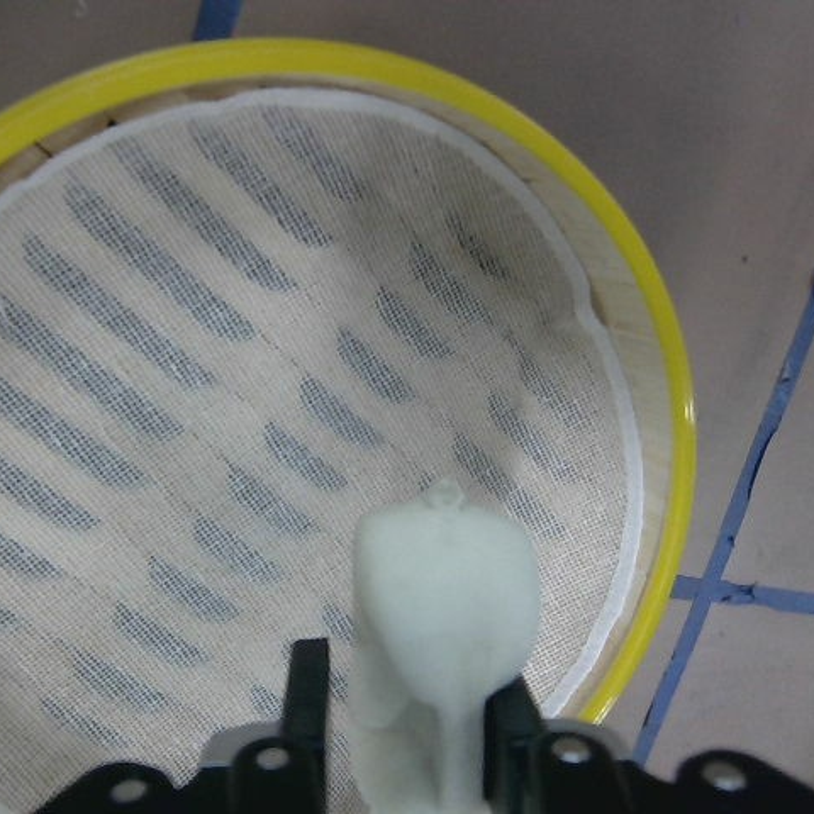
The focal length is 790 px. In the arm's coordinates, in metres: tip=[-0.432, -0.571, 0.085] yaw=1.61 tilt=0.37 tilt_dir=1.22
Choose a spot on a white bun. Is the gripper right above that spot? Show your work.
White bun: at (445, 626)
Going straight down, the gripper lands at: (399, 692)
Gap right in the picture: about 0.007 m
Gap up in the picture: about 0.018 m
Picture right, in the arm's axes = (cos(yaw), sin(yaw)) = (cos(1.61), sin(1.61)) = (-0.039, 0.999)
Picture up, in the arm's axes = (-sin(yaw), cos(yaw)) = (-0.999, -0.039)
Move = gap right * picture right + gap up * picture up = 0.007 * (-0.039, 0.999) + 0.018 * (-0.999, -0.039) = (-0.018, 0.006) m
Target = tip + move = (-0.432, -0.571) + (-0.018, 0.006) = (-0.450, -0.565) m
Length of the move = sqrt((-0.018)^2 + 0.006^2) = 0.019 m
Lined up (within 0.02 m)? 0.019 < 0.02, so yes
